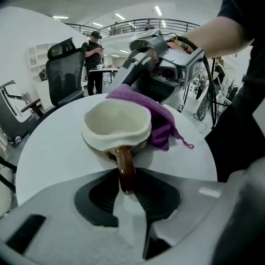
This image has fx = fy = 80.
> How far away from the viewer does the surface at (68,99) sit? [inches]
13.9
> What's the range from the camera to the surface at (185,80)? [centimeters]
11.2
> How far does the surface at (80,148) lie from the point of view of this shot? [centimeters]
13.7
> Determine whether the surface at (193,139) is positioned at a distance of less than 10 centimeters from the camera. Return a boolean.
false
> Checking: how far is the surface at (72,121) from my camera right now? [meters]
0.185
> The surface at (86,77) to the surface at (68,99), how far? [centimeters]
174.6
